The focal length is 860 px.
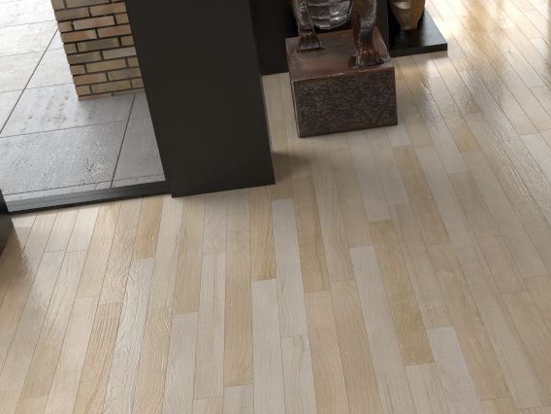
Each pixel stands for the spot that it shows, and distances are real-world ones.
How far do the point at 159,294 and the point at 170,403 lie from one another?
2.16ft

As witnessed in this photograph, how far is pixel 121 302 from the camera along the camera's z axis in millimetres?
3326

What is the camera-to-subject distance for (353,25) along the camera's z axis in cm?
436

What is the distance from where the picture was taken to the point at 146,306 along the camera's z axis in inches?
129

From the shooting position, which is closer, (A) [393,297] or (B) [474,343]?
(B) [474,343]

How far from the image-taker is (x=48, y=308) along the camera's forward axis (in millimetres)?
3360

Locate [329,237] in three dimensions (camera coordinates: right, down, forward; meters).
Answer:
(0.22, 0.13, 3.55)

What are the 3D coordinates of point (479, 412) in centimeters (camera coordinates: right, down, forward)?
(62, 62, 253)

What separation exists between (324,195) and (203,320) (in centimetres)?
99

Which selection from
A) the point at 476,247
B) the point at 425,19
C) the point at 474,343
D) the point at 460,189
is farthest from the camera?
the point at 425,19

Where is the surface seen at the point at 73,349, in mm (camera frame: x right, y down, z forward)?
(-736, 517, 3099)

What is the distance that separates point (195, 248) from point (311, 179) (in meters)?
0.72

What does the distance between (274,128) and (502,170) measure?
4.22ft

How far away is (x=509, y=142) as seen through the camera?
13.4 ft

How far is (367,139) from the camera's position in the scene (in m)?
4.33

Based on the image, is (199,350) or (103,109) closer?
(199,350)

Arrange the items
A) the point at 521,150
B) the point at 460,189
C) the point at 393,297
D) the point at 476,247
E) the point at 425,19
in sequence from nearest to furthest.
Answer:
the point at 393,297 < the point at 476,247 < the point at 460,189 < the point at 521,150 < the point at 425,19

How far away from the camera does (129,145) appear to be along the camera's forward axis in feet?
13.2

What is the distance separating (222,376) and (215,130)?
1.39m

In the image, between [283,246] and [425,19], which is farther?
[425,19]

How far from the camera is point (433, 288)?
3133mm

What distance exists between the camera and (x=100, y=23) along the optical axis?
12.3 feet

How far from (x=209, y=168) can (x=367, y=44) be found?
107cm
